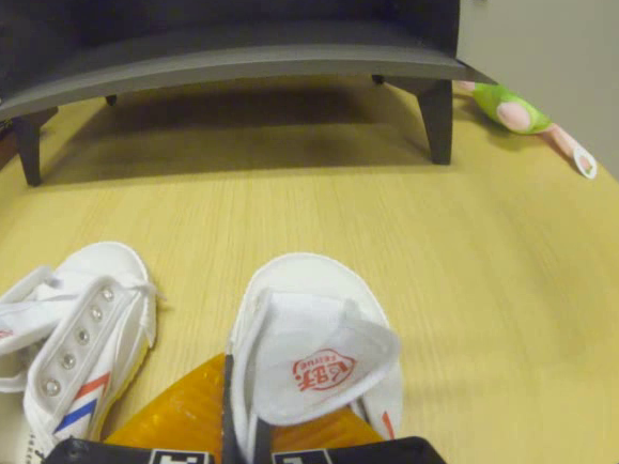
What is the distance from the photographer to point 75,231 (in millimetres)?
256

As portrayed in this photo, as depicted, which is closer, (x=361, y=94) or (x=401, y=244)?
(x=401, y=244)

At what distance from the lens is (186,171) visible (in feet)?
1.06

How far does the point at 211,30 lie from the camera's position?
0.36m

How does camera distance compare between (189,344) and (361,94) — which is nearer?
(189,344)

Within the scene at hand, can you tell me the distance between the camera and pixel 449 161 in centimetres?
33.7

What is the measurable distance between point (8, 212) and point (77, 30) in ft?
1.15

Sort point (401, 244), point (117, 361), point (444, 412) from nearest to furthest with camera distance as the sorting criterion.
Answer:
1. point (117, 361)
2. point (444, 412)
3. point (401, 244)

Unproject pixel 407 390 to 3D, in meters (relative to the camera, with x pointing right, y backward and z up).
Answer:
(0.062, -0.175, -0.103)

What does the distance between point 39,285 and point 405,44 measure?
1.246 feet

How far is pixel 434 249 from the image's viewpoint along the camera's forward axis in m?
0.25

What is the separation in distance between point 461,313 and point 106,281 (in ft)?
0.73

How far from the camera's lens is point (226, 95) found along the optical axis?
0.47 metres

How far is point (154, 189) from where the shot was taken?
0.983 feet

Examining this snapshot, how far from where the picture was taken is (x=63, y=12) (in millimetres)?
304

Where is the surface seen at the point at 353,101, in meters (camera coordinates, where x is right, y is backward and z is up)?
(0.068, -0.448, 0.205)

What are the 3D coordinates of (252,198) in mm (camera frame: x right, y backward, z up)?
(-48, -292, 33)

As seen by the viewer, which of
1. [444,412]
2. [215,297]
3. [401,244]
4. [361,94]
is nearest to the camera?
[444,412]

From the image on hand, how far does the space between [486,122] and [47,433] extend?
22.38 inches

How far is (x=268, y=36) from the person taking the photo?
0.30 m

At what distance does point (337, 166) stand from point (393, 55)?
5.25 inches

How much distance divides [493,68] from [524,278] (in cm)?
17.9

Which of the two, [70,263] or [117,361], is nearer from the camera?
[117,361]
